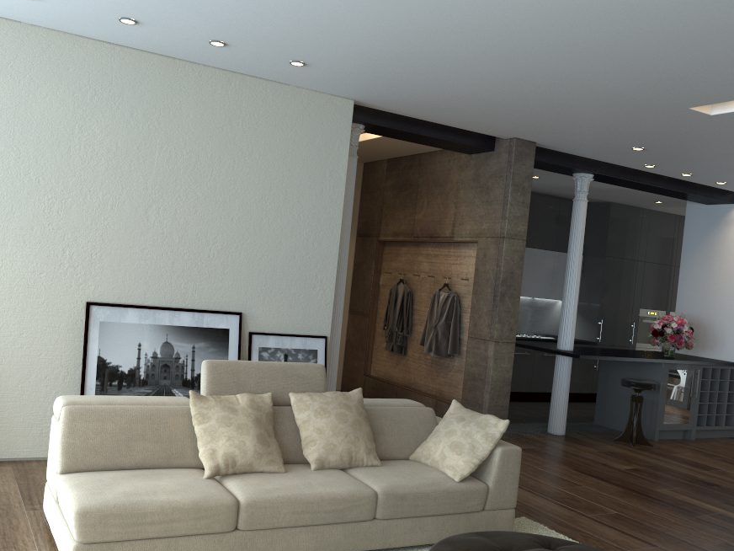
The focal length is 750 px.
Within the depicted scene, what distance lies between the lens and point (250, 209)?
5.91 m

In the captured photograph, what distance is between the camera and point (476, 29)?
4.32 m

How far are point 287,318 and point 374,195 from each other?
145 inches

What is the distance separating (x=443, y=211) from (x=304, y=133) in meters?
2.47

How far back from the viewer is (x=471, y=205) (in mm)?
7708

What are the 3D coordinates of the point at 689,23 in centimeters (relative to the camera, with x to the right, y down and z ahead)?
(168, -131, 393)

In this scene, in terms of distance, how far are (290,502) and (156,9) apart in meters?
2.99

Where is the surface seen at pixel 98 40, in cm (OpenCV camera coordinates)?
(-190, -166, 528)

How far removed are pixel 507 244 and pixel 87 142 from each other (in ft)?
12.9

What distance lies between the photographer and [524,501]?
547 centimetres

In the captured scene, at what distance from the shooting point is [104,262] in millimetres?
5368

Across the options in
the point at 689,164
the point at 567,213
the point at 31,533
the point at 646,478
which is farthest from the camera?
the point at 567,213

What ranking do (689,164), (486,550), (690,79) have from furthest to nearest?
(689,164) > (690,79) > (486,550)

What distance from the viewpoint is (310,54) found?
16.8 feet

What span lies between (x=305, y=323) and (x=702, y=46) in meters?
3.52

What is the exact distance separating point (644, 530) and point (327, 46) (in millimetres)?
3876

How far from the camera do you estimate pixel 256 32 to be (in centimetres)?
477

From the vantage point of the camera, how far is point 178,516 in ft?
11.3

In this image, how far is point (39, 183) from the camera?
5.12 m

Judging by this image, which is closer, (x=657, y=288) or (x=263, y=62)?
(x=263, y=62)

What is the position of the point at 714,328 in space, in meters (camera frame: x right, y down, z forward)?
(4.38, 0.66, 9.51)

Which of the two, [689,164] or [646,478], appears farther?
[689,164]

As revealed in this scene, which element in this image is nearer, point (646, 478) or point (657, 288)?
point (646, 478)
